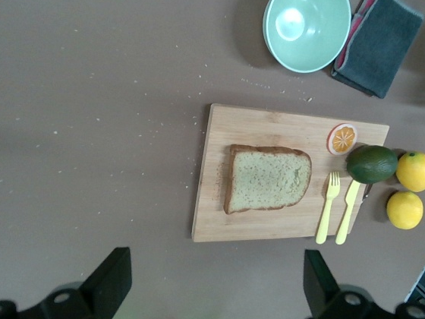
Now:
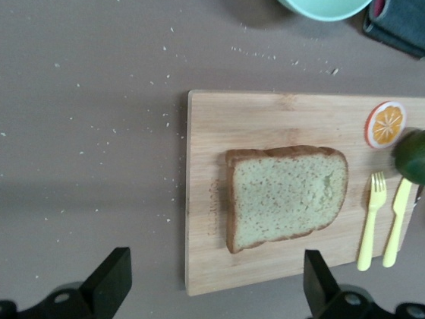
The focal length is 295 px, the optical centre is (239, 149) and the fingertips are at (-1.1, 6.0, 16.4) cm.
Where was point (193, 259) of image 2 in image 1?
[199, 215]
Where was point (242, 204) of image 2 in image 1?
[237, 181]
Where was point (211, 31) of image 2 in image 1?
[230, 68]
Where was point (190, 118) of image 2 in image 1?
[210, 121]
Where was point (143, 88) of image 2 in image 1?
[184, 99]
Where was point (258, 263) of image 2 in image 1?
[244, 226]
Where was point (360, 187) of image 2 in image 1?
[322, 181]
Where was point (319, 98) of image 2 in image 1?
[296, 116]
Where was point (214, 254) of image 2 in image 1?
[214, 214]
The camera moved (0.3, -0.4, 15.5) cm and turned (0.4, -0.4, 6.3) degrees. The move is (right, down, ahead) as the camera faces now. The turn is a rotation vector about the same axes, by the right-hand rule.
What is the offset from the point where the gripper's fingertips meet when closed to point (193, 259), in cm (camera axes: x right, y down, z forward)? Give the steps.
Same point in image 1: (199, 215)
Lens distortion: small
Without the rotation = (199, 215) rotated by (-0.4, 0.4, -6.3) degrees = (209, 221)
Parallax in y = 221 - 259 = -38 px
Pixels from centre = 221 - 149 = 72 px
Depth = (focal length × move down - pixels from centre × move ahead) / parallax = (295 × (-0.4) - 72 × 15.5) / (-38) = (-118 - 1116) / (-38) = -1234 / (-38) = 32.5 cm
Right of the camera = (x - centre x) × depth / focal length = (193 - 239) × 32.5 / 295 = -5.1 cm
Down from the camera = (y - centre y) × depth / focal length = (259 - 149) × 32.5 / 295 = 12.1 cm
From the fingertips = (right, down, depth) - fingertips = (-5.1, 12.1, 32.5) - (-1.1, 6.0, 16.4) = (-4.0, 6.1, 16.1) cm
Would the fingertips close on that exact spot? no
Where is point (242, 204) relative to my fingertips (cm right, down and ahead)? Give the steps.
Same point in image 1: (237, 181)
Lens distortion: small
Without the rotation = (237, 181) rotated by (-0.4, 0.4, -6.3) degrees = (243, 183)
Parallax in y = 183 - 204 = -21 px
Pixels from centre = 183 - 149 = 34 px
Depth = (focal length × move down - pixels from centre × move ahead) / parallax = (295 × (-0.4) - 34 × 15.5) / (-21) = (-118 - 527) / (-21) = -645 / (-21) = 30.7 cm
Right of the camera = (x - centre x) × depth / focal length = (242 - 239) × 30.7 / 295 = 0.3 cm
Down from the camera = (y - centre y) × depth / focal length = (204 - 149) × 30.7 / 295 = 5.7 cm
From the fingertips = (right, down, depth) - fingertips = (0.3, 5.7, 30.7) - (-1.1, 6.0, 16.4) = (1.4, -0.3, 14.3) cm
Would the fingertips close on that exact spot? no
